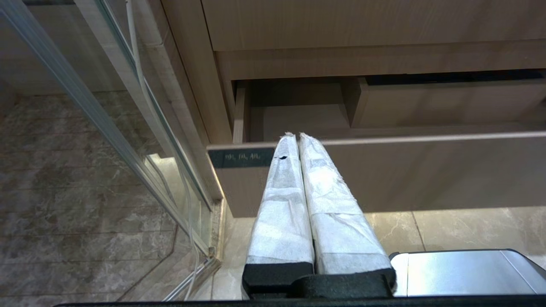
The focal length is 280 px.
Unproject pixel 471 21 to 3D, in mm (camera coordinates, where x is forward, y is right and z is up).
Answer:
(463, 337, 236)

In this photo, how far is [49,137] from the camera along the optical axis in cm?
105.9

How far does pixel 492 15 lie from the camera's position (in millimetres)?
456

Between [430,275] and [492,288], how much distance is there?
0.108 meters

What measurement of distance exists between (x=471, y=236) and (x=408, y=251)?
0.201 m

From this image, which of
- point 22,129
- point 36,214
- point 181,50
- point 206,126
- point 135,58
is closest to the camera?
point 135,58

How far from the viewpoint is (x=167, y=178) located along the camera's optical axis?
1.630 ft

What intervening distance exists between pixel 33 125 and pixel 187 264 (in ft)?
2.998

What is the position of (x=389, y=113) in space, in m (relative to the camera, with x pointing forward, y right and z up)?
(0.645, 0.273, 0.110)

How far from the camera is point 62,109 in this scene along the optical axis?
114.7 cm

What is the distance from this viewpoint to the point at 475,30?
47.6 centimetres

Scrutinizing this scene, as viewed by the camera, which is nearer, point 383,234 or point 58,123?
point 383,234

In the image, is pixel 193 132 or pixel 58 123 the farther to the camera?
pixel 58 123

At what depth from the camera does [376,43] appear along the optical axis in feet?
1.615

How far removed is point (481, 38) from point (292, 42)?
340 mm

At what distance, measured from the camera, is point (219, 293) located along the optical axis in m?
0.757

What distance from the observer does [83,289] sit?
0.729 m

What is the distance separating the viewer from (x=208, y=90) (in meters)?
0.574

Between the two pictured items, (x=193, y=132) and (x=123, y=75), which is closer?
(x=123, y=75)

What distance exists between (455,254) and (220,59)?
60.6cm

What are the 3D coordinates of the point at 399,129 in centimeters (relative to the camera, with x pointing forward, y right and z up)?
(67.1, 30.7, 7.3)

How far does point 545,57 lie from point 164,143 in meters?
0.752

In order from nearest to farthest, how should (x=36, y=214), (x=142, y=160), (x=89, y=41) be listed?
1. (x=89, y=41)
2. (x=142, y=160)
3. (x=36, y=214)
